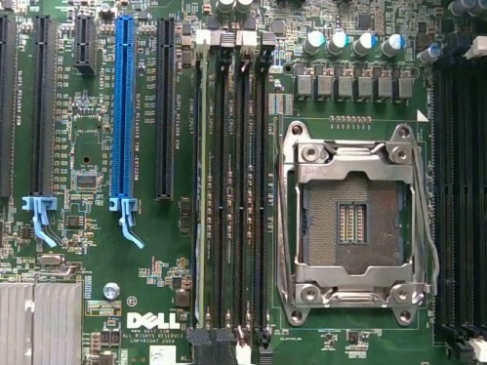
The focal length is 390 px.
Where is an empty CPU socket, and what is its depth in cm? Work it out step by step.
Position in the image: (354, 218)
Endpoints: (352, 306), (354, 141)
Span in pixels = sqrt((354 - 352)**2 + (306 - 141)**2) = 165 px
True span ~ 8.3 cm
Distance from the camera = focal length * true span / span in pixels = 390 * 8.3 / 165 = 19.6 cm
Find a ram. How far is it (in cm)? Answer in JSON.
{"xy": [201, 183], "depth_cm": 19.0}
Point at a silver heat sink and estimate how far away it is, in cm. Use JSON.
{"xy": [33, 325], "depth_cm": 18.4}
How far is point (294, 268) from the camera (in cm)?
19.2
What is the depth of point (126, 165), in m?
0.188
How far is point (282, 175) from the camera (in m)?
0.191
